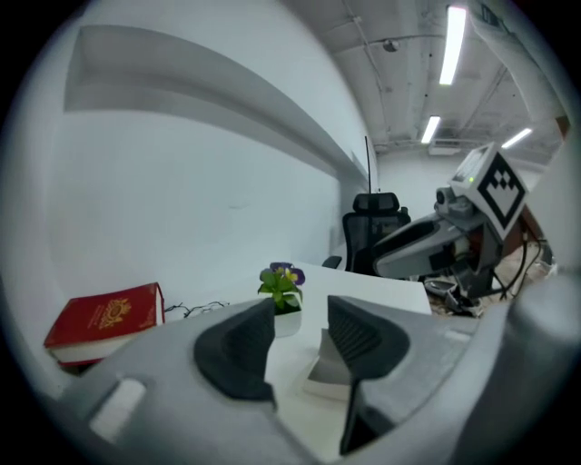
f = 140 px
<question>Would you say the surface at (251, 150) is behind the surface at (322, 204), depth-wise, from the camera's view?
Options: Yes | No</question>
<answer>No</answer>
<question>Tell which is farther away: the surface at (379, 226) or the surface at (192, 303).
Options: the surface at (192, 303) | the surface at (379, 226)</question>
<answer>the surface at (379, 226)</answer>
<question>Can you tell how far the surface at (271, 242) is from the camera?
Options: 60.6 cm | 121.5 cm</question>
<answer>60.6 cm</answer>
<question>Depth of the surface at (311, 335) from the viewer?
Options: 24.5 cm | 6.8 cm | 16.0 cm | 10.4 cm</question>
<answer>24.5 cm</answer>
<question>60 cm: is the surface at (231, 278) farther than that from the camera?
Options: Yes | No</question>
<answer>No</answer>
